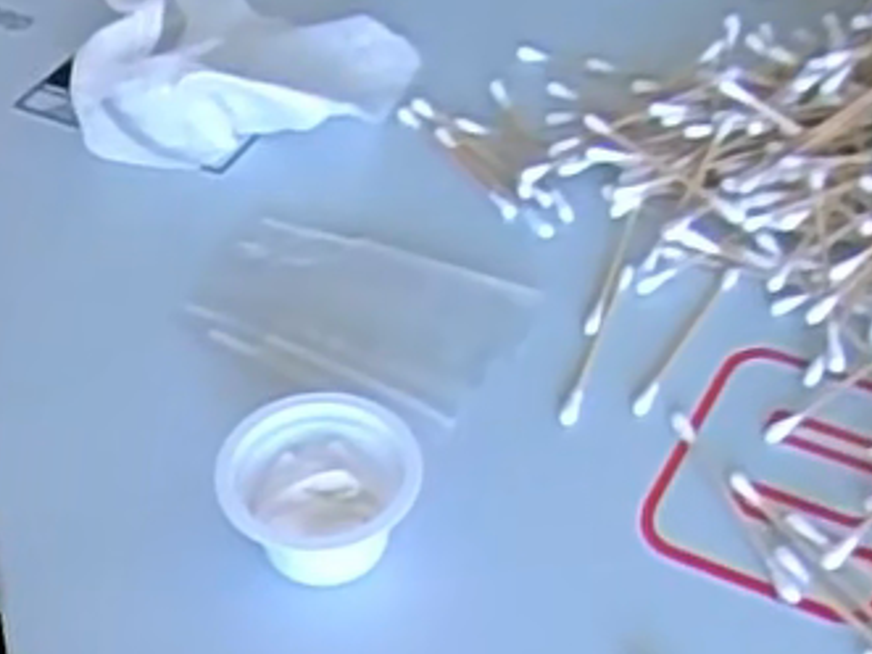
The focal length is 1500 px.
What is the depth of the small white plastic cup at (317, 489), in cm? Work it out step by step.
Opposite edges: (213, 479), (423, 479)
Actual size ≈ 5.8 cm
Size in pixels = 423 − 213 = 210 px
Distance from the camera = focal length × actual size / size in pixels = 1500 × 5.8 / 210 = 41.4 cm
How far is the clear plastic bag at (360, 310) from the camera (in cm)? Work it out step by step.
Opposite edges: (206, 269), (510, 351)
Actual size ≈ 10.2 cm
Size in pixels = √((510 − 206)² + (351 − 269)²) = 315 px
Distance from the camera = focal length × actual size / size in pixels = 1500 × 10.2 / 315 = 48.6 cm
